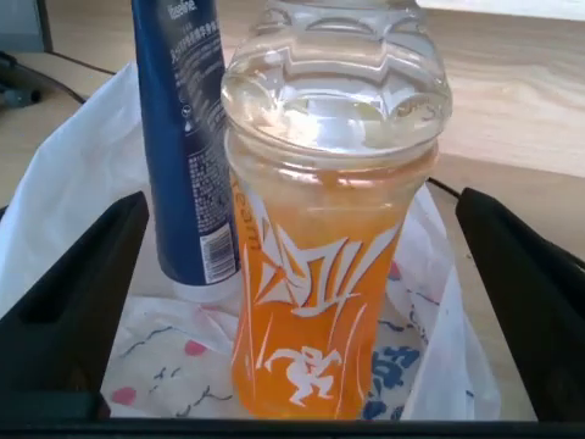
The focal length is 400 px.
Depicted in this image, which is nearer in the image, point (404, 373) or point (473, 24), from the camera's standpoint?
point (404, 373)

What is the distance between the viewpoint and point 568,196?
0.429 metres

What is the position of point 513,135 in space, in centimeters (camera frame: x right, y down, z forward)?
(23.1, -8.8, 42.6)

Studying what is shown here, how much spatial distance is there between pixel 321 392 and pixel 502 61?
0.368 metres

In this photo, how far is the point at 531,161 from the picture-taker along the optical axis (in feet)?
1.429

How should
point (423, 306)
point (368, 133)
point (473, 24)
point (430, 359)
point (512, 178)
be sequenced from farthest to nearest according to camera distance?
point (512, 178)
point (473, 24)
point (423, 306)
point (430, 359)
point (368, 133)

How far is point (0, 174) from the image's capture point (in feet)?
1.309

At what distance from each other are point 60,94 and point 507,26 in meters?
0.549

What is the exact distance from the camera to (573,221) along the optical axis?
1.282 ft

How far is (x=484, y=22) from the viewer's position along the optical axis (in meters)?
0.371

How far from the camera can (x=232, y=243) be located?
0.237m

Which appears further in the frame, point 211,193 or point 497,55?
point 497,55

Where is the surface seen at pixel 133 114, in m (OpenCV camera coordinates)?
(-0.098, -0.065, 0.243)

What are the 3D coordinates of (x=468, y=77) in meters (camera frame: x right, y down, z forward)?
(0.175, -0.142, 0.403)

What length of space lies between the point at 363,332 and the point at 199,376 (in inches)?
4.45

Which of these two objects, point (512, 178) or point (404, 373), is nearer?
point (404, 373)

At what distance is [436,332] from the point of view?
0.219 metres

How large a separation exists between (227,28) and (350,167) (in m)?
0.394

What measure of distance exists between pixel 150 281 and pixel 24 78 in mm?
459

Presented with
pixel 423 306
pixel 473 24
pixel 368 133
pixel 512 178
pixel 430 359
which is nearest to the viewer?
pixel 368 133

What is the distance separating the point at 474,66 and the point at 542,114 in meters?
0.085

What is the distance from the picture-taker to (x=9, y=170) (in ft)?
1.342

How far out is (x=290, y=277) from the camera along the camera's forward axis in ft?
0.428
